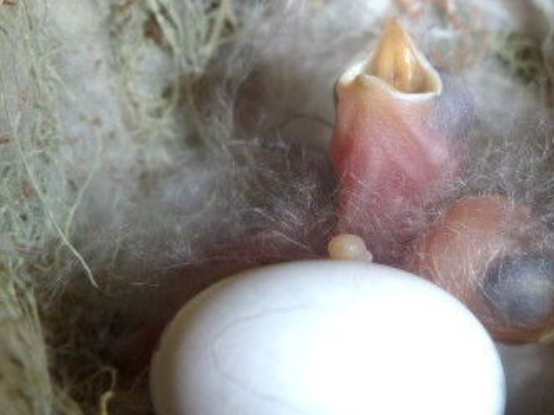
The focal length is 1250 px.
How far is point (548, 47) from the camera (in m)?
0.09
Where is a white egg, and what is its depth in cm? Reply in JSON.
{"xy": [328, 389], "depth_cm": 6.1}
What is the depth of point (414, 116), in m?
0.07
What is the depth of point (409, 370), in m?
0.06
